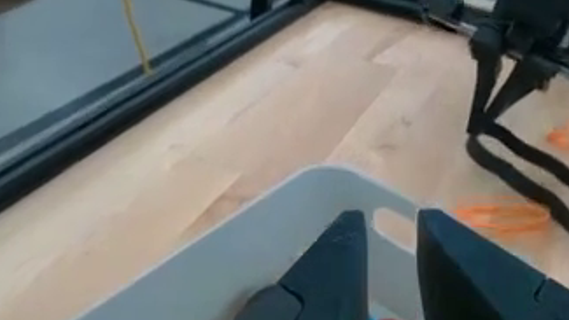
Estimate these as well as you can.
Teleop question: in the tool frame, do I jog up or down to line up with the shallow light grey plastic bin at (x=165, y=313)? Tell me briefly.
It's down in the gripper's frame.

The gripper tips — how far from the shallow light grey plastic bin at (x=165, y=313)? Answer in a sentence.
Measured from the fingertips, the shallow light grey plastic bin is 188 millimetres away.

